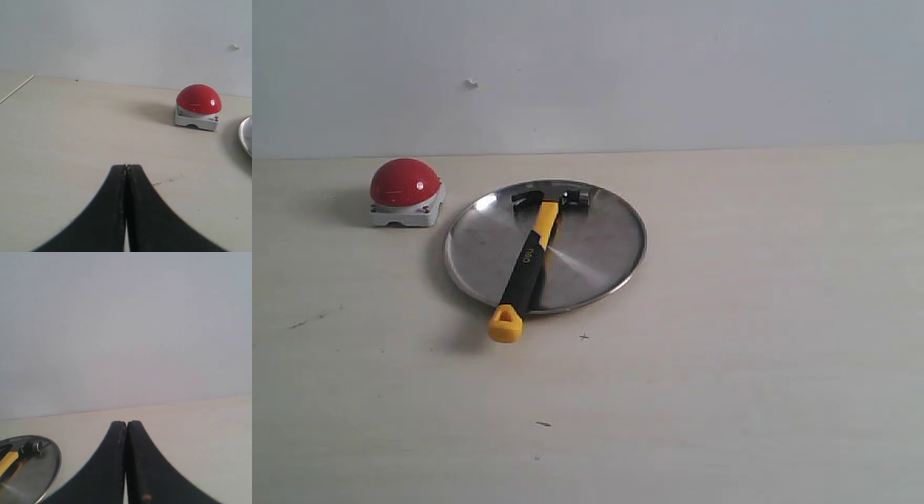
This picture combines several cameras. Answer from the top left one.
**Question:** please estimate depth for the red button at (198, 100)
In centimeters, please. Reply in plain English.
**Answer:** Along the camera's viewing axis, the red button at (198, 100) is 50.7 centimeters out.

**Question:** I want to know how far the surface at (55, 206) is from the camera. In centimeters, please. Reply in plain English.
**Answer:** The surface at (55, 206) lies at roughly 36.2 centimeters from the camera.

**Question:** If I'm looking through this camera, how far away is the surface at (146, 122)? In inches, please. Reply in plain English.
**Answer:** The depth of the surface at (146, 122) is 21.7 inches.

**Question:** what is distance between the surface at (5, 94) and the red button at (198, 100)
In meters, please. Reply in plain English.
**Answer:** The distance separating the surface at (5, 94) and the red button at (198, 100) is roughly 0.478 meters.

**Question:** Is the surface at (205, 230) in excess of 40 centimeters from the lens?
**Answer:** Nope

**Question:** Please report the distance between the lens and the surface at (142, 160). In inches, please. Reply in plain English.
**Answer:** The surface at (142, 160) sits 17.6 inches from the camera.

